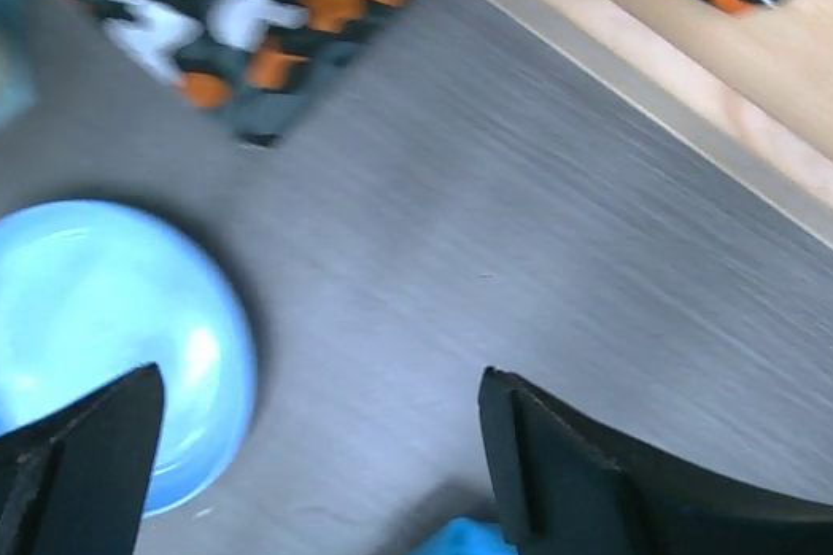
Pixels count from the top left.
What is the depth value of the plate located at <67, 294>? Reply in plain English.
Along the camera's viewing axis, the plate is 38.2 cm out.
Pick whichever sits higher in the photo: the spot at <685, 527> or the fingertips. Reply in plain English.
In the photo, the fingertips appear higher than the spot at <685, 527>.
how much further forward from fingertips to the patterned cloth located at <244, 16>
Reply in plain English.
The forward distance from the fingertips along the gripper's pointing direction to the patterned cloth located at <244, 16> is 25.0 cm.
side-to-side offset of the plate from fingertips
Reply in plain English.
The lateral move that lines the hand up with the plate is 16.4 cm to the left.
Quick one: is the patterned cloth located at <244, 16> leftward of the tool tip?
yes
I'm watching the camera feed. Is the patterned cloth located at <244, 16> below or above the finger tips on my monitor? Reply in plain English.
The patterned cloth located at <244, 16> appears above the finger tips in the 2D image.
